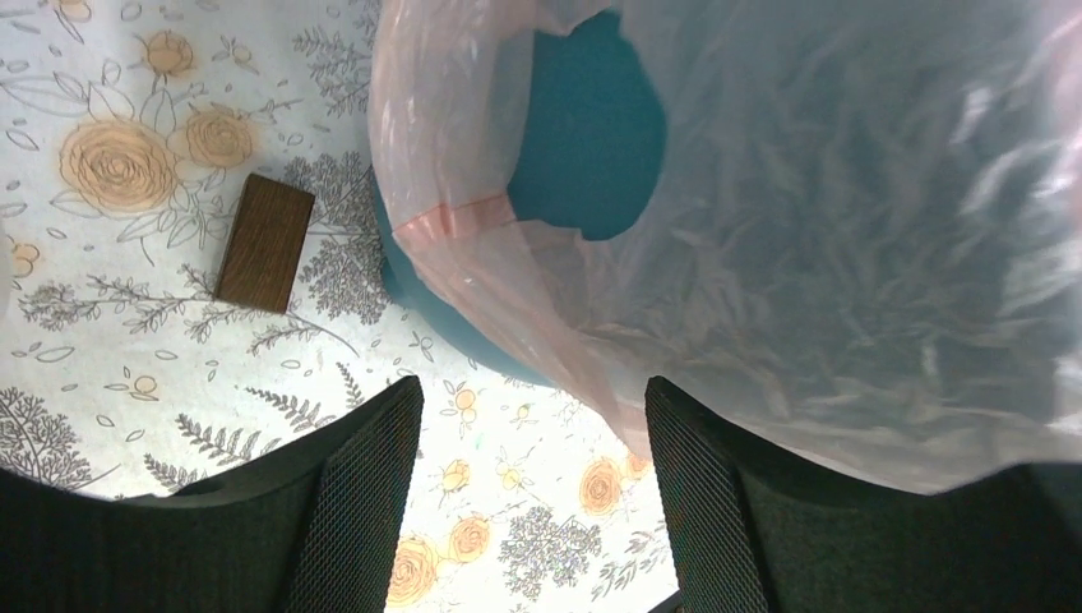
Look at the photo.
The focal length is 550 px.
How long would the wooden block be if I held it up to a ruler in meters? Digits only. 0.059
